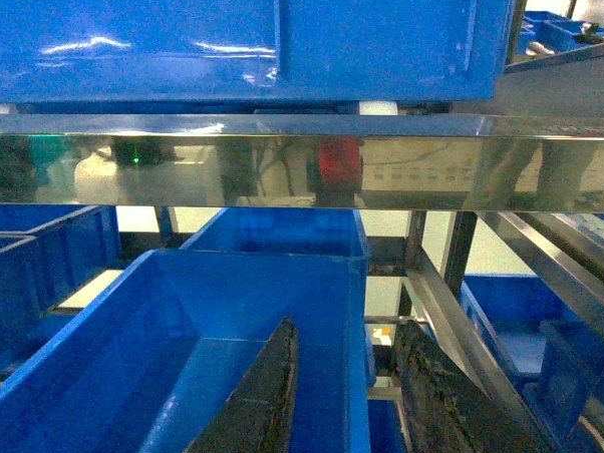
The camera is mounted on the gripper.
does the surface at (307, 237) exceed 60 cm in distance from the camera Answer: yes
Checking: how far is the blue box at (103, 331) from my camera right now? Answer: roughly 48.7 cm
Find the depth of the surface at (7, 275). Answer: roughly 67.4 cm
Please tell me the depth of the surface at (482, 89) as seen from the camera. Answer: roughly 22.6 cm
How far from the camera would you say the surface at (208, 55) is? Answer: roughly 22.7 cm
What's the distance to the surface at (164, 44) from the camera position? Answer: roughly 22.7 cm
